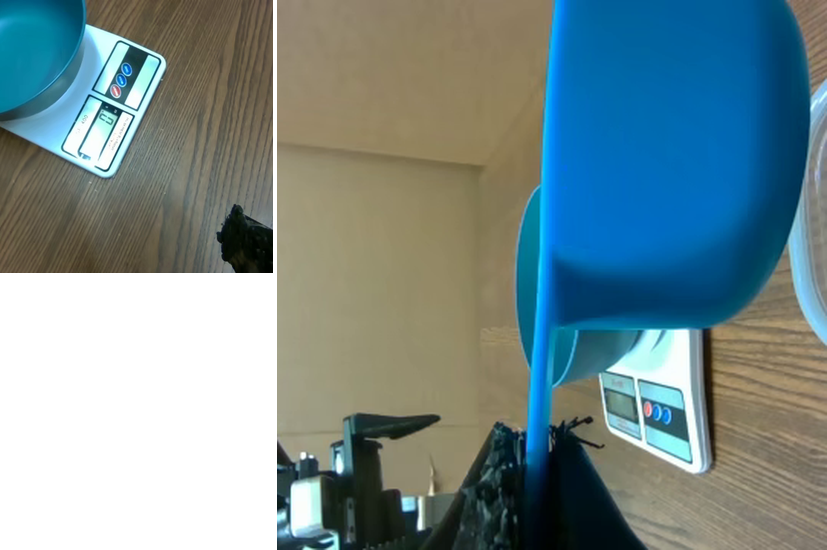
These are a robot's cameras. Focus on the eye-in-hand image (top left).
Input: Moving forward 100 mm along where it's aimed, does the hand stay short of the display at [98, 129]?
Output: yes
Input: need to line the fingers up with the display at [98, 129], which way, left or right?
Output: left
